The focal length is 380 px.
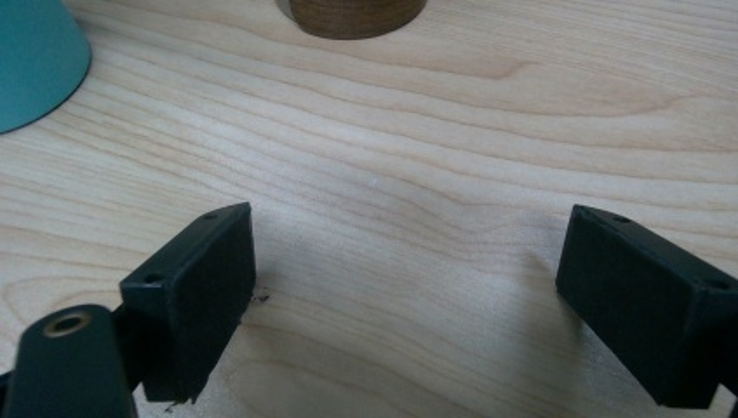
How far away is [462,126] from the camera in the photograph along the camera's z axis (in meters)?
0.125

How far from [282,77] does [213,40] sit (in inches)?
1.40

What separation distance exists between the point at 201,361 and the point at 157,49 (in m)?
0.129

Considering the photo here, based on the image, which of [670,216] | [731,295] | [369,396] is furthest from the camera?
[670,216]

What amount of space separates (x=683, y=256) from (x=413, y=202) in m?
0.064

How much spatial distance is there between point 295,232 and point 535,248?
0.223 feet

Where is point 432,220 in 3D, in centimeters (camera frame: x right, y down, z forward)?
(1.9, 0.3, 11.0)

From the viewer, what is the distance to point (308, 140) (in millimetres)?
123

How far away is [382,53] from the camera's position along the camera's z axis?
0.141m

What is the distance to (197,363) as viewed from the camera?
0.210ft

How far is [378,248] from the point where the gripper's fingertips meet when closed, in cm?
1.0

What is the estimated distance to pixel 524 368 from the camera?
9.1 cm

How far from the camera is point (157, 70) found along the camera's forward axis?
0.139 m

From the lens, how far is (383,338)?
0.095m

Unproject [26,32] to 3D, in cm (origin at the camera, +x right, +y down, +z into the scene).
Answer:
(-10.5, -5.4, 11.6)

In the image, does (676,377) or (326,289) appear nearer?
(676,377)

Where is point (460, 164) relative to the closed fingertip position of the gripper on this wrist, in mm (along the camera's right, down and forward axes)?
(20, -20, 6)

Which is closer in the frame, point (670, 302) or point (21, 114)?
point (670, 302)

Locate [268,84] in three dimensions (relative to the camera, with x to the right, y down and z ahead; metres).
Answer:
(-0.035, -0.044, 0.135)

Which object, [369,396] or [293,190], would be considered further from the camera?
[293,190]

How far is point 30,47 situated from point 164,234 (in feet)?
0.245

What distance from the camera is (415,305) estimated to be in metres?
0.099

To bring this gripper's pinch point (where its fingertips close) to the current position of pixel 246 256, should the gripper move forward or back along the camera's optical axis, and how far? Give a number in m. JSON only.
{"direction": "back", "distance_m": 0.028}

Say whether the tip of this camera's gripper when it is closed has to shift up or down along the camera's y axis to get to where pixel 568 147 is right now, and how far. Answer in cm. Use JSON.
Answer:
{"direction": "up", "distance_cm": 2.6}

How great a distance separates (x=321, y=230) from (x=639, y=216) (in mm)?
93

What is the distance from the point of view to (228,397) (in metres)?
0.089

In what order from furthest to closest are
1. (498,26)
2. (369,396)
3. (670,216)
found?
(498,26)
(670,216)
(369,396)
